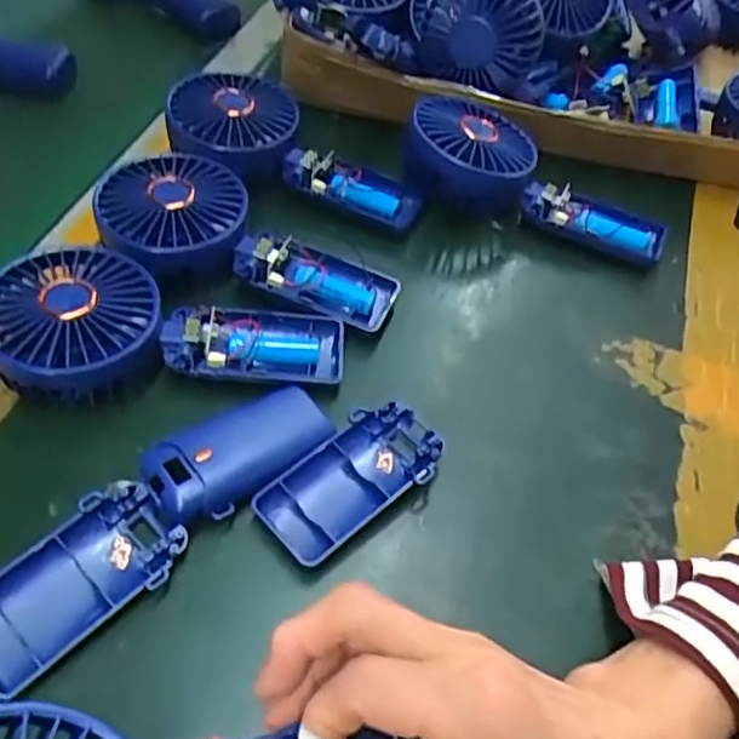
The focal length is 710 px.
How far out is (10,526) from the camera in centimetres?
33.1

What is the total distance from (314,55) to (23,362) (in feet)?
1.076

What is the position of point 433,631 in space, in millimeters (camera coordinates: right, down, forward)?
(21, 85, 231)

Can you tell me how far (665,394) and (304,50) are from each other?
14.11 inches

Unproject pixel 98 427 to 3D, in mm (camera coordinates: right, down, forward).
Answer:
(-142, 30, 373)

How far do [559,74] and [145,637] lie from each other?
0.512 m

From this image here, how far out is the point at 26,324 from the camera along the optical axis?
35.0 cm

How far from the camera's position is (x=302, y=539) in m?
0.328

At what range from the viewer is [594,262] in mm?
465

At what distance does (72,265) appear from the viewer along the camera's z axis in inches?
15.37

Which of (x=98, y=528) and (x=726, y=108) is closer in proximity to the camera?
(x=98, y=528)

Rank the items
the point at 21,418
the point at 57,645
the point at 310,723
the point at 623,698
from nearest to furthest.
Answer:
the point at 310,723 < the point at 623,698 < the point at 57,645 < the point at 21,418

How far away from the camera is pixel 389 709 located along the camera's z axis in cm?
21.4

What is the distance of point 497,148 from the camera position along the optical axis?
1.530 ft

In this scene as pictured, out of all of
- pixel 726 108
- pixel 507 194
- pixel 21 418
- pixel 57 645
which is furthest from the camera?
pixel 726 108

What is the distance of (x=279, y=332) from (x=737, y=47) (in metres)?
0.534

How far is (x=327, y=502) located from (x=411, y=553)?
46 mm

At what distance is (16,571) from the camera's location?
304 millimetres

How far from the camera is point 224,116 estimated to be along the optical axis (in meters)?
0.473

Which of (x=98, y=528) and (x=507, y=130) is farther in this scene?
(x=507, y=130)

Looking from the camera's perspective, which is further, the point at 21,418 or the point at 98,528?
the point at 21,418

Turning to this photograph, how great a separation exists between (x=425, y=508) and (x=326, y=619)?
12.8 centimetres

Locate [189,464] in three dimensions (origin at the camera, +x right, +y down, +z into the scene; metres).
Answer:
(-0.083, 0.044, 0.328)
